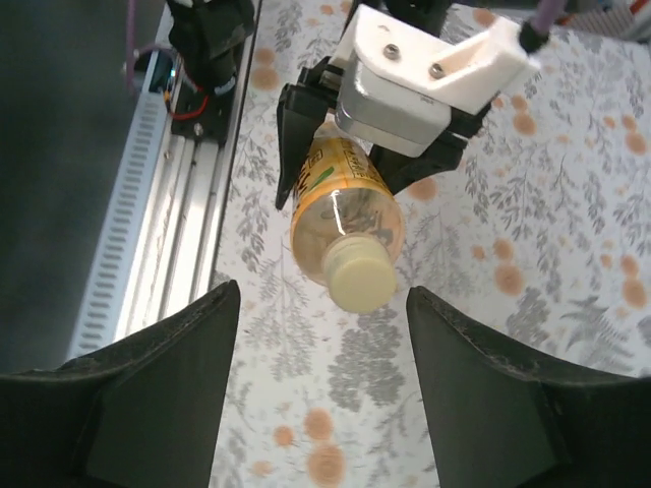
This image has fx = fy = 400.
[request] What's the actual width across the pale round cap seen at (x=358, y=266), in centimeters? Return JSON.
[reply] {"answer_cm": 2.9}
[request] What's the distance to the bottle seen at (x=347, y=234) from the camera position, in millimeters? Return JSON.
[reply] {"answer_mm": 180}
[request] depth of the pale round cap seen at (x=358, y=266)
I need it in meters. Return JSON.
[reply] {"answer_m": 0.166}
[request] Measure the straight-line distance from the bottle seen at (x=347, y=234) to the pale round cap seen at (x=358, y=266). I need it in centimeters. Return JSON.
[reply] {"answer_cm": 2.0}
